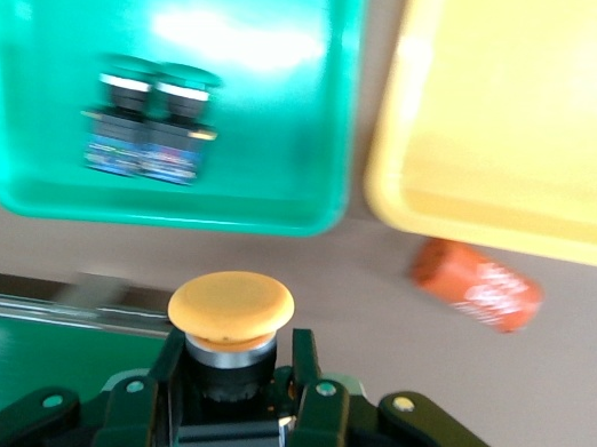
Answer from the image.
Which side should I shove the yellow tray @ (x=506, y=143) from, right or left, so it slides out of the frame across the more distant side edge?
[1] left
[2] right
2
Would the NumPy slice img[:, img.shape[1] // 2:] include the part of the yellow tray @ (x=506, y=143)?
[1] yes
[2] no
1
